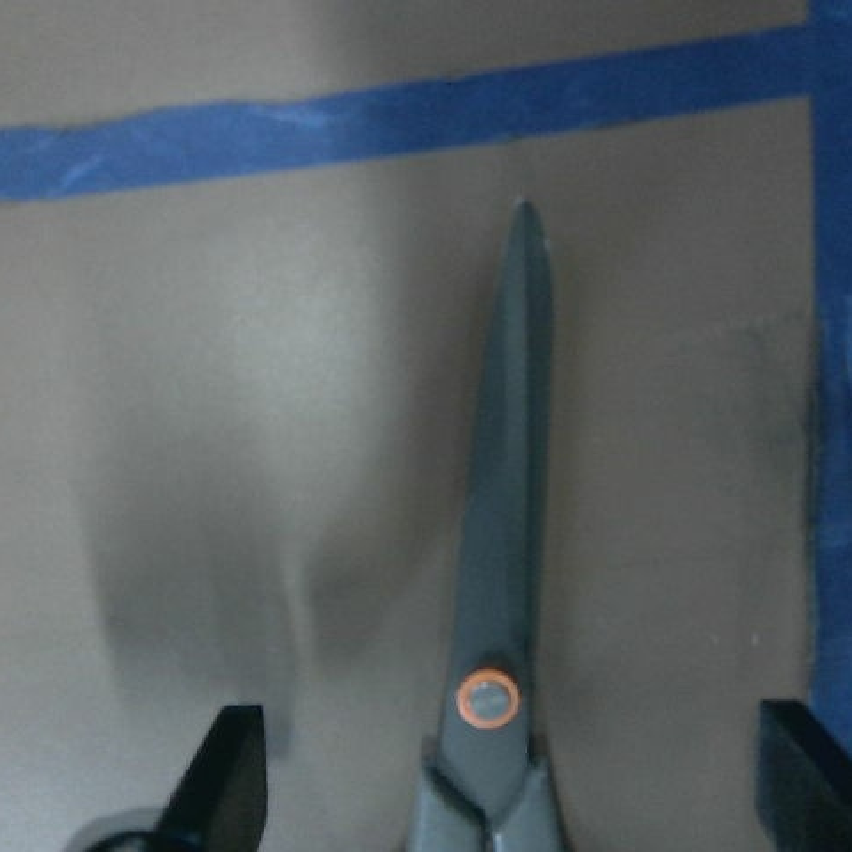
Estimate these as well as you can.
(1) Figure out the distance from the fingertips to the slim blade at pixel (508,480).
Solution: ~5.4 centimetres
